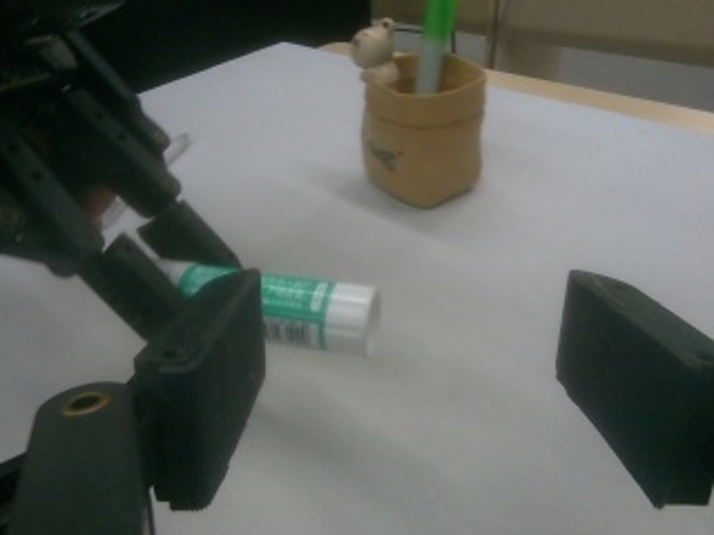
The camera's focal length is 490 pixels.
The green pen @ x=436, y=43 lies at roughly 29.7 centimeters from the camera.
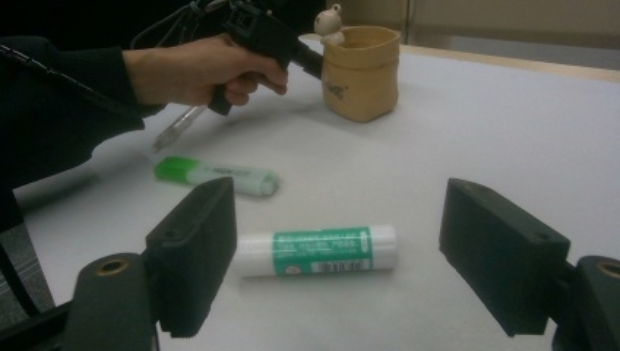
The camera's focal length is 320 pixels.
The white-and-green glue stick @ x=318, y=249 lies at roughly 18.2 centimeters from the camera.
